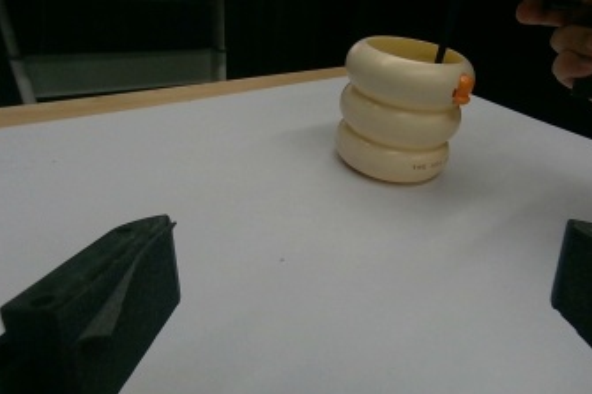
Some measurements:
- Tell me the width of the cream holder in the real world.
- 98 mm.
